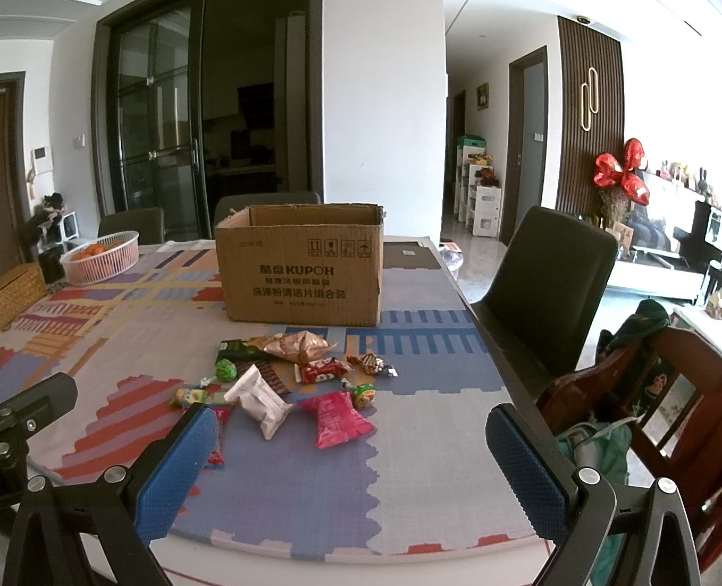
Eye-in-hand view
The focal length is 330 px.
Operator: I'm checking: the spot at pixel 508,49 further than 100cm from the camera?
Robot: yes
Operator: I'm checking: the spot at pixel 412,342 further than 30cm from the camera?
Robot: yes
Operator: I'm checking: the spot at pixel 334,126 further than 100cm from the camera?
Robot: yes
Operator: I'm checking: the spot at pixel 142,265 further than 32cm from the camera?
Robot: yes
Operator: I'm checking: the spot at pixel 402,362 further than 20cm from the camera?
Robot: yes
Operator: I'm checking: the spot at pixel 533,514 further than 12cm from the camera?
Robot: no
